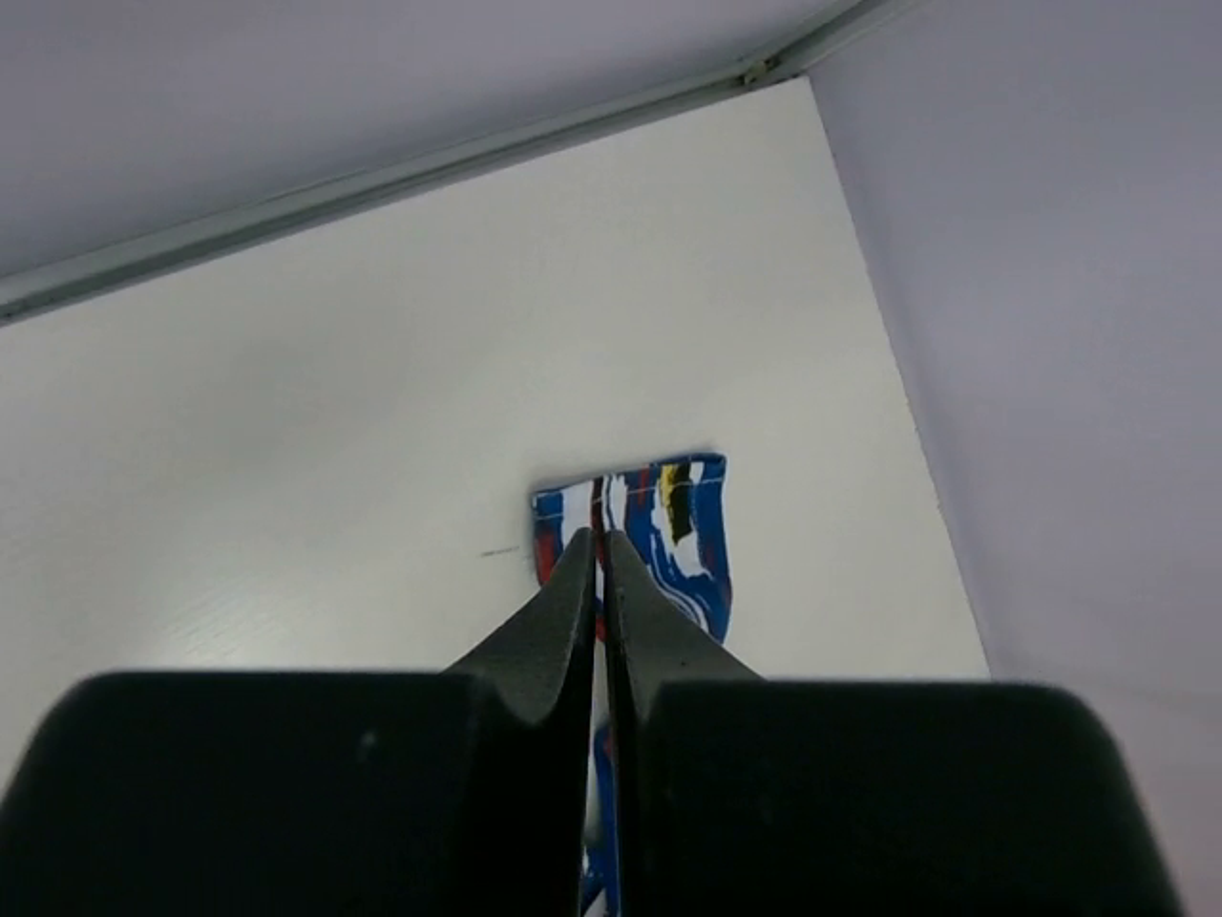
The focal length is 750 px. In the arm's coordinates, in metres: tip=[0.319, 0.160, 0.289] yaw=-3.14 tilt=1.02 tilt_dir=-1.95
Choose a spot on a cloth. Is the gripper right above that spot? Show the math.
Cloth: pixel (663, 505)
Spot straight below the gripper: (321, 513)
Error right in the image ≈ 0.211 m
Error up in the image ≈ 0.002 m
Image right, in the arm's axes = (cos(yaw), sin(yaw)) = (cos(-3.14), sin(-3.14)) = (-1.000, -0.002)
Image up, in the arm's axes = (-sin(yaw), cos(yaw)) = (0.002, -1.000)
Move = error right · image right + error up · image up = 0.211 · (-1.000, -0.002) + 0.002 · (0.002, -1.000) = (-0.211, -0.002) m
New position = tip + move = (0.319, 0.160) + (-0.211, -0.002) = (0.108, 0.158) m
Distance to move = √((-0.211)² + (-0.002)²) = 0.211 m
Lined up (within 0.02 m)? 0.211 ≥ 0.02, so no
